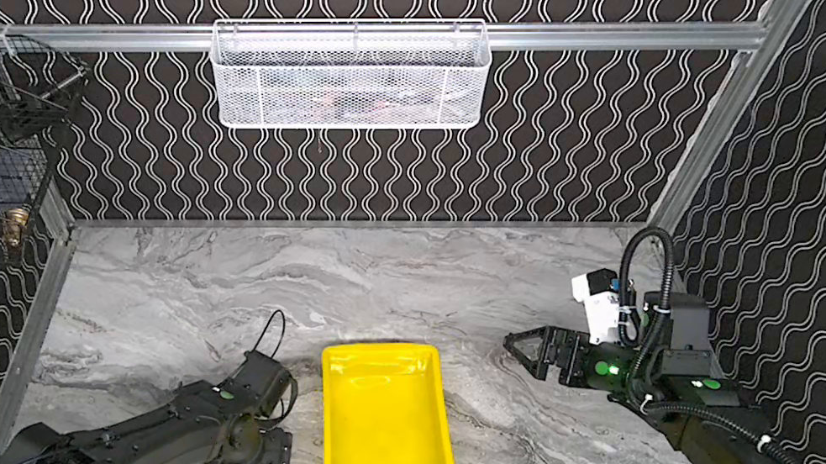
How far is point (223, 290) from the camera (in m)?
1.131
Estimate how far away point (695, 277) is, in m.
1.156
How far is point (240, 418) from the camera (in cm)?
66.8
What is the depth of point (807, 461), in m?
0.875
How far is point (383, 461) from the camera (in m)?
0.924
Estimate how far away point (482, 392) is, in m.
1.003
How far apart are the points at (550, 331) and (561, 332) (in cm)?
2.0
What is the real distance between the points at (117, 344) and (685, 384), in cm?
83.6
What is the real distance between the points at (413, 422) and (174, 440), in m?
0.497
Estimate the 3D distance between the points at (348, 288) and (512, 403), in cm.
34.4
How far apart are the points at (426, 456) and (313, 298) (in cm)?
34.3
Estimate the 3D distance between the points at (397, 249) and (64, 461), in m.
0.809
